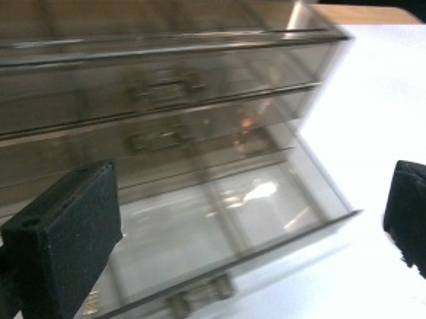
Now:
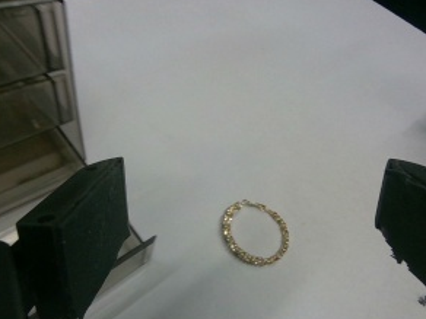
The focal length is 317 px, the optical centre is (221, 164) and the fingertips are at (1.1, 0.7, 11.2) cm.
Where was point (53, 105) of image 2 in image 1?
[294, 107]
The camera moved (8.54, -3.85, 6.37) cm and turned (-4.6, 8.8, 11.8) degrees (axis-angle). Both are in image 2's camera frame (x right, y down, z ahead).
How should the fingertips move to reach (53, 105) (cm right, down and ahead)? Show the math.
In image 1: (294, 107)
Lens distortion: small
Corrected for the turn = (294, 107) rotated by (4.6, -8.8, -11.8) degrees = (230, 73)
Parallax in x = 230 - 53 = 177 px
Pixels from centre = 230 - 221 = 9 px
Depth = (focal length × move right - pixels from centre × move ahead) / parallax = (317 × 8.54 - 9 × 6.37) / 177 = (2707.18 - 57.33) / 177 = 2649.85 / 177 = 15.0 cm
Right of the camera = (x - centre x) × depth / focal length = (53 - 221) × 15.0 / 317 = -7.9 cm
Down from the camera = (y - centre y) × depth / focal length = (105 - 164) × 15.0 / 317 = -2.8 cm
From the fingertips = (right, down, depth) - fingertips = (-7.9, -2.8, 15.0) - (1.1, 0.7, 11.2) = (-9.0, -3.5, 3.8) cm
Would closing now pinch that exact spot? no
